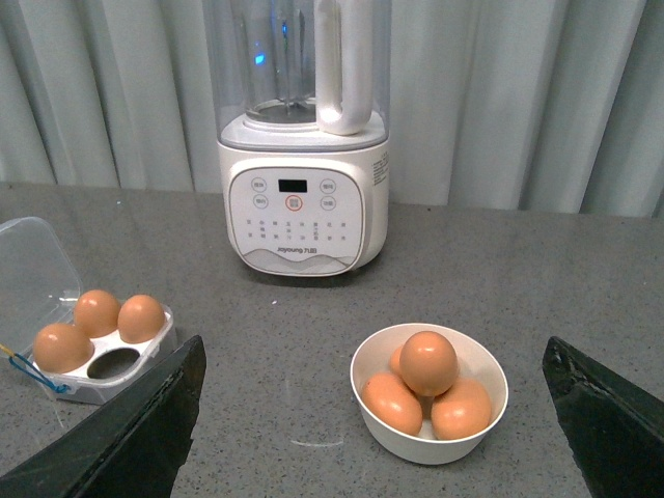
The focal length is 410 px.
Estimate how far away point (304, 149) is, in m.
0.434
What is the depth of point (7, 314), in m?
0.366
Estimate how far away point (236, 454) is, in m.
0.320
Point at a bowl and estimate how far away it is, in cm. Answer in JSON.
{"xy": [420, 448], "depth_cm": 28.8}
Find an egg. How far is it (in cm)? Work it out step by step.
Position in the image: (462, 410)
Endpoints: (430, 415), (490, 400)
Size in the image = sqrt((490 - 430)^2 + (415 - 400)^2) = 62 px
True size: about 4.7 cm
Distance = focal length * true size / size in the image = 410 * 4.7 / 62 = 31.1 cm
